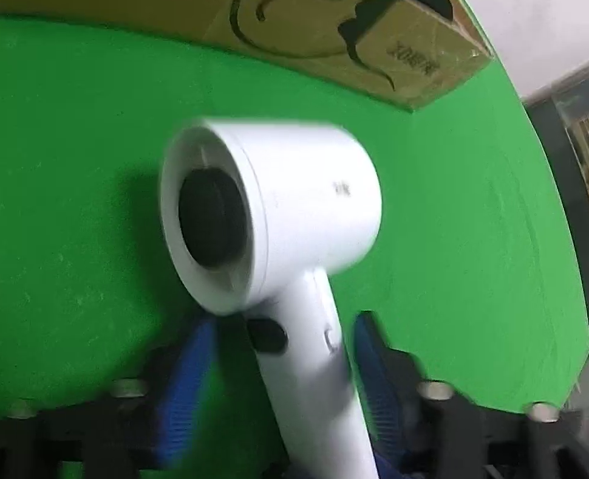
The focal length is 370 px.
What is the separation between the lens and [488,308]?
268 millimetres

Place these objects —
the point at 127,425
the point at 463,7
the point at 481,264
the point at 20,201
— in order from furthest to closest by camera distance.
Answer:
the point at 481,264 → the point at 463,7 → the point at 20,201 → the point at 127,425

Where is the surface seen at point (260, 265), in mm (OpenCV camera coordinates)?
(-9, 7, 96)

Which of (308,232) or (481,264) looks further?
(481,264)

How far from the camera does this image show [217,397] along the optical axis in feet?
0.411

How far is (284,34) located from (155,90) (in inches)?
2.86

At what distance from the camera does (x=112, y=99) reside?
13.0 cm

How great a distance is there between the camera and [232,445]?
0.402 ft

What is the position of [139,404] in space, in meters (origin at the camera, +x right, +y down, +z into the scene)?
(-0.034, 0.037, 0.073)

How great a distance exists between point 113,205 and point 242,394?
0.083 metres

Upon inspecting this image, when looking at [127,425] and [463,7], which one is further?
[463,7]

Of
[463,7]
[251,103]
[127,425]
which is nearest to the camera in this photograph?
[127,425]

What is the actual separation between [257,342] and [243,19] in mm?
141

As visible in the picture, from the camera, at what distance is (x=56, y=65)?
0.383ft

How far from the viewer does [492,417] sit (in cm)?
7.6

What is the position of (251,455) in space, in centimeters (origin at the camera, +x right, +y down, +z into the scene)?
(-1.5, 8.2, 12.5)

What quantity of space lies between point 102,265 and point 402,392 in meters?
0.099

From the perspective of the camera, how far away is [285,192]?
0.318 ft

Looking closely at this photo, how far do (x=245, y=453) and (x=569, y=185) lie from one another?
2.535 m

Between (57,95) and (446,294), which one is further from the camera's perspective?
(446,294)

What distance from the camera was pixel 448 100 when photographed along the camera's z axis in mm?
335

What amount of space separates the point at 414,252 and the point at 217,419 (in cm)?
15.1

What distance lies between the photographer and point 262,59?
0.187 metres
